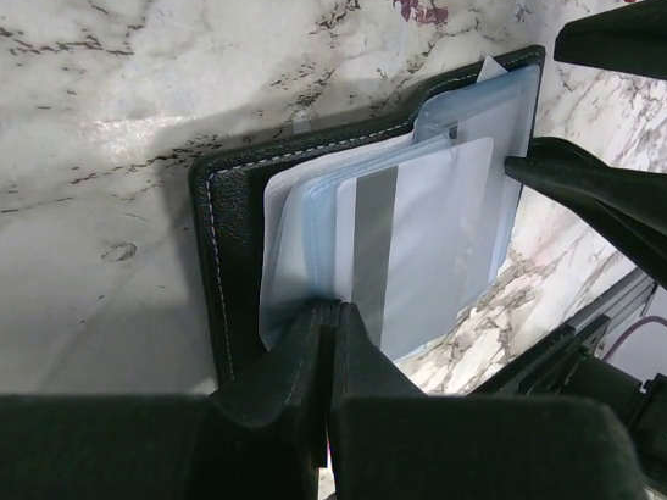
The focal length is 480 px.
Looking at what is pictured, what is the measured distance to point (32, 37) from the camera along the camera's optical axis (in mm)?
78

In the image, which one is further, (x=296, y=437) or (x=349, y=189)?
(x=349, y=189)

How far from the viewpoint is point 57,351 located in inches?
4.07

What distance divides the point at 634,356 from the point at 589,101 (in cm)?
58.9

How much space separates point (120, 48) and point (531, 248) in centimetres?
24.1

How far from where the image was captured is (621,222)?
153 mm

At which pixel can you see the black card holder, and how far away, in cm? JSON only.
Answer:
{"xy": [232, 216], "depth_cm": 11.2}

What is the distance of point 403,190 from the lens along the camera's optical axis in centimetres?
14.1

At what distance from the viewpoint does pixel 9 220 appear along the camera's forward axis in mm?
87

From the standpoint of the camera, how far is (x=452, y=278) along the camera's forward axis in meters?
0.177

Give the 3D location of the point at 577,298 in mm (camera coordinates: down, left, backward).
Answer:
(41, -208, -397)

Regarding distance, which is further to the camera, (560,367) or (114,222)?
(560,367)

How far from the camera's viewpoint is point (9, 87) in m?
0.079

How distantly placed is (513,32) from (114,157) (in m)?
0.145

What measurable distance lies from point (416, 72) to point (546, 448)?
0.131 m

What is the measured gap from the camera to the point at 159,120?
3.84 inches

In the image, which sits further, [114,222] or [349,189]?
[349,189]

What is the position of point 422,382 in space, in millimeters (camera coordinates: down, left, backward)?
(68, -46, -244)
